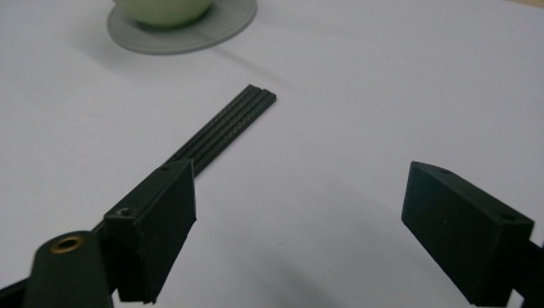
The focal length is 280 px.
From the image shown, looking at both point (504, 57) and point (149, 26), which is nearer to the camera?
point (504, 57)

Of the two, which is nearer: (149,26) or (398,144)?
(398,144)

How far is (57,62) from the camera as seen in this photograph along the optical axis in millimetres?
261

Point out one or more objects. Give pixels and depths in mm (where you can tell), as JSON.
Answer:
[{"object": "grey saucer", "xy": [212, 34], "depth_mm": 271}, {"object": "pale green bowl", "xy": [162, 9]}]

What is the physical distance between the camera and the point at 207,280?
0.145 metres

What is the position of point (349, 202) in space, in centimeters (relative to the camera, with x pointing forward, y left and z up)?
(16.7, -4.7, -2.9)

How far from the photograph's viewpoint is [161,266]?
72 mm

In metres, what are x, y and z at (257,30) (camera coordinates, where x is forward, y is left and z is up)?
(0.280, 0.014, 0.125)

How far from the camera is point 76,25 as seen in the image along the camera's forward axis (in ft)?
0.984

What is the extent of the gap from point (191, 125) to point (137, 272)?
0.153 metres

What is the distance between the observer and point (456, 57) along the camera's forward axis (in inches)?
9.56

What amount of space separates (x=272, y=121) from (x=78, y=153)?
0.458ft

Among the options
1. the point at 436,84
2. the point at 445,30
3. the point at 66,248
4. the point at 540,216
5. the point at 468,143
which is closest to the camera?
the point at 66,248

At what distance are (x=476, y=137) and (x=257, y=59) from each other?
0.182 metres

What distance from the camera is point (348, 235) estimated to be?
6.13 inches

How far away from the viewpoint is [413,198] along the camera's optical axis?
0.295ft

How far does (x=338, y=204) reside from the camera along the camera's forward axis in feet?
0.545

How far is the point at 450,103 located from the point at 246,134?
15.7cm
